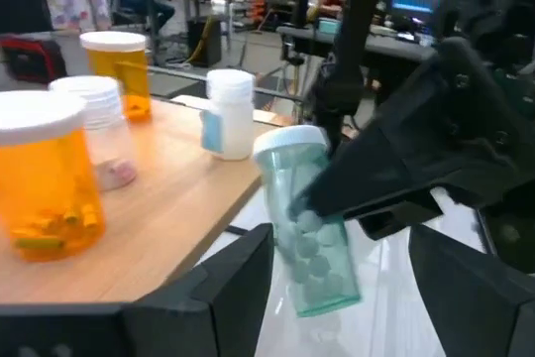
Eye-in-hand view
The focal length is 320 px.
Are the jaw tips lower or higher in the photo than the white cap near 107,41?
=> lower
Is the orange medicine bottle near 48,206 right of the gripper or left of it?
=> left
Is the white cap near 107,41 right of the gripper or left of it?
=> left
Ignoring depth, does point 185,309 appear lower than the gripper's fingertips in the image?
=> yes
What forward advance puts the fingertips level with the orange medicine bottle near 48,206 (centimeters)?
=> 2.9 cm
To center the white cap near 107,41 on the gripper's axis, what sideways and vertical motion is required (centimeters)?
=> left: 17.3 cm / up: 7.4 cm
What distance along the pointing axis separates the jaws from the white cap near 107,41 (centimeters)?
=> 17.4 cm
